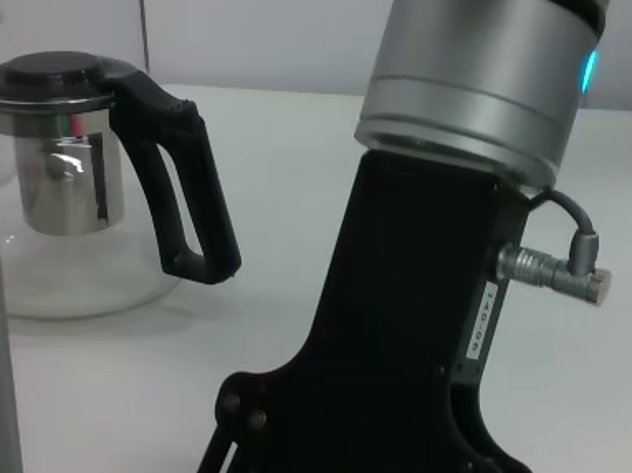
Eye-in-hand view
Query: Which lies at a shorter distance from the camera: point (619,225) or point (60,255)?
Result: Point (60,255)
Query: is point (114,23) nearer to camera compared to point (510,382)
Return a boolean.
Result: False
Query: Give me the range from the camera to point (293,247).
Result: 23 inches
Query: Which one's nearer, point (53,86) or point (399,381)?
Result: Point (399,381)
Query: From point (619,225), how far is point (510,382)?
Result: 8 inches
